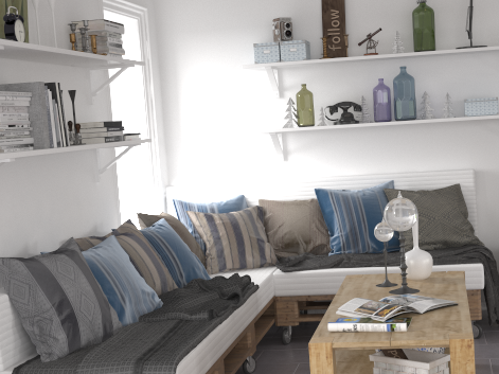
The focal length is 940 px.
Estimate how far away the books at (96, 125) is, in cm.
466.5
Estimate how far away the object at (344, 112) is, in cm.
594.7
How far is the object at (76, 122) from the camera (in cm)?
443.5
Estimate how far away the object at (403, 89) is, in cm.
585.4
